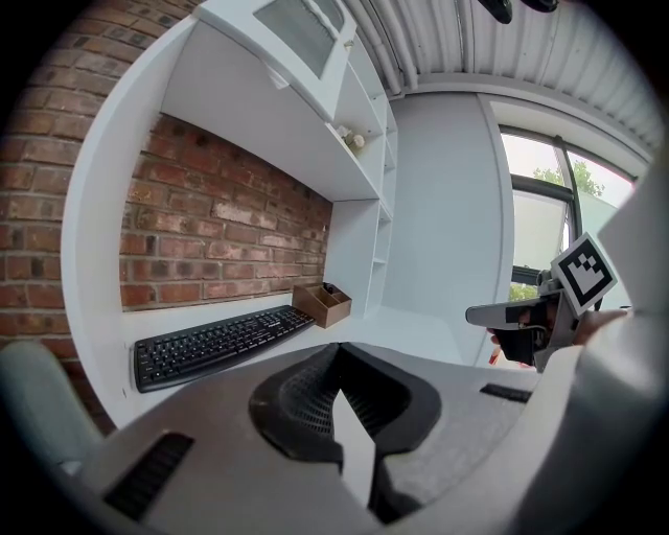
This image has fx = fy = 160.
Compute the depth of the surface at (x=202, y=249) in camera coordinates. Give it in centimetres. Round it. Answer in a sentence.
Its depth is about 36 centimetres.
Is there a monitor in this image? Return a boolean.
false
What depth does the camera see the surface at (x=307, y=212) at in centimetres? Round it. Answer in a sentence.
I'd estimate 71 centimetres.
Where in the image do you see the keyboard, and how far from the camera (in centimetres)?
(x=214, y=343), 26 centimetres
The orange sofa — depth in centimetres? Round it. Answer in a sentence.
I don't see an orange sofa.
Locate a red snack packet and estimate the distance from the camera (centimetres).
I can't see the red snack packet here.
